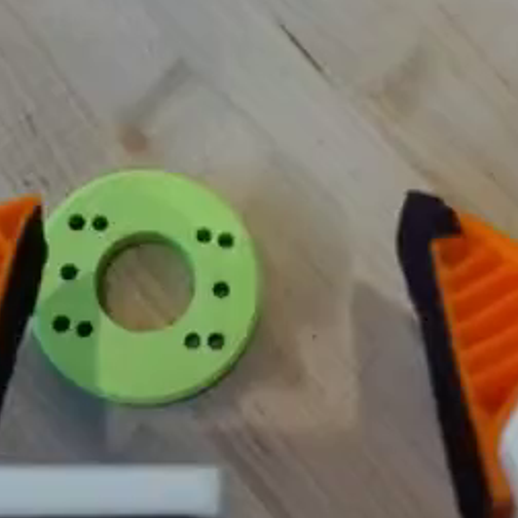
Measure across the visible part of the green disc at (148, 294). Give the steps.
Physical size ≈ 8.7 cm
Opposite edges: (136, 404), (162, 173)
Size in the image = sqrt((162 - 136)^2 + (404 - 173)^2) = 232 px
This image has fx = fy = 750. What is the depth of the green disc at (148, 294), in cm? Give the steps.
Depth = focal length * physical size / size in the image = 750 * 8.7 / 232 = 28.1 cm
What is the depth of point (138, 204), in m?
0.291
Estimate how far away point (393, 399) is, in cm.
29.7
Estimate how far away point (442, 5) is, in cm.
34.7
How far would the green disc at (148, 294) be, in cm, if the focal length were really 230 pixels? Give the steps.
Depth = focal length * physical size / size in the image = 230 * 8.7 / 232 = 8.6 cm
